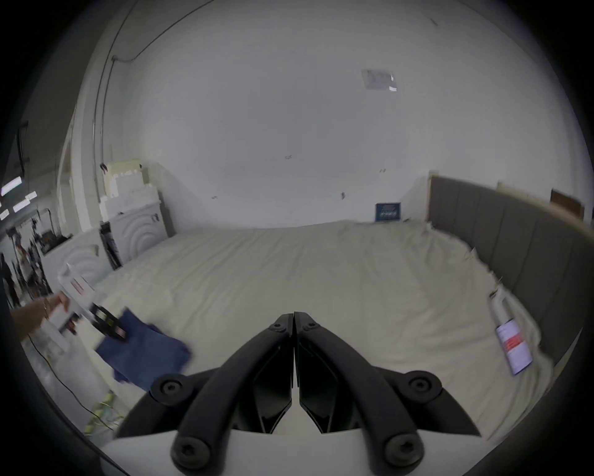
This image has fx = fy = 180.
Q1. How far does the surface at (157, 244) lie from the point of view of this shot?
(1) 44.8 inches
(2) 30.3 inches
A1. 1

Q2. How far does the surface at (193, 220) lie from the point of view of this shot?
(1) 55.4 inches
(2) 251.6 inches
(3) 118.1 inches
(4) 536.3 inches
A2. 1

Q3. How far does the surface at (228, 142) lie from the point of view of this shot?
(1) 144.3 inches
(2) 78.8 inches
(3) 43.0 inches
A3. 3

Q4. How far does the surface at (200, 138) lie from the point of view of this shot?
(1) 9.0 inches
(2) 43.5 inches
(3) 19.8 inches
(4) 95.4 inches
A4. 2

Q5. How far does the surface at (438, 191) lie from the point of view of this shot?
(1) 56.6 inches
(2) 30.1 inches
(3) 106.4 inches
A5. 2

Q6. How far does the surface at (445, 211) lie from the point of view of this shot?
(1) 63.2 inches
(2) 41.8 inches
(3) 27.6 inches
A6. 3

